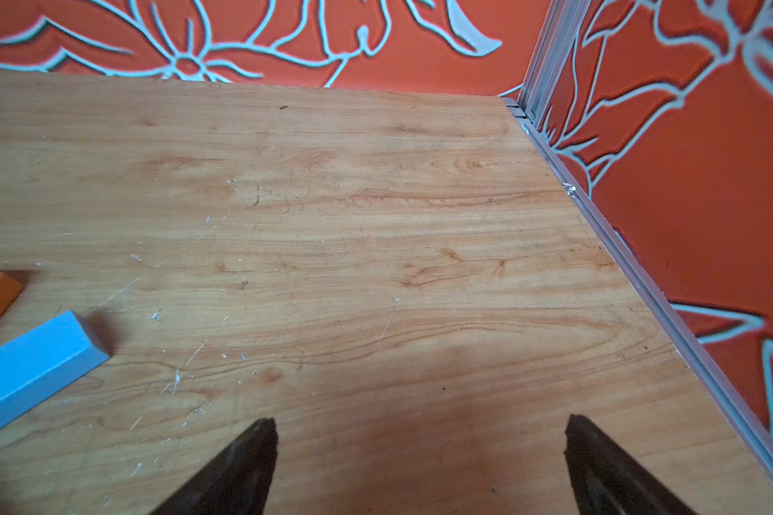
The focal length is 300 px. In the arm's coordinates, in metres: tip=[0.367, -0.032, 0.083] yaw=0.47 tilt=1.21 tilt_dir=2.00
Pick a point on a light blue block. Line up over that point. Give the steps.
Light blue block: at (72, 351)
Going straight down, the gripper lands at: (408, 478)
Offset right in the image ≈ -0.167 m
Offset up in the image ≈ 0.040 m
Image right, in the arm's axes = (cos(yaw), sin(yaw)) = (cos(0.47), sin(0.47)) = (0.892, 0.453)
Image up, in the arm's axes = (-sin(yaw), cos(yaw)) = (-0.453, 0.892)
Move = offset right · image right + offset up · image up = -0.167 · (0.892, 0.453) + 0.040 · (-0.453, 0.892) = (-0.167, -0.040) m
New position = tip + move = (0.367, -0.032) + (-0.167, -0.040) = (0.200, -0.072) m
Distance to move = √((-0.167)² + (-0.040)²) = 0.172 m
Already lined up (within 0.02 m)? 0.172 ≥ 0.02, so no
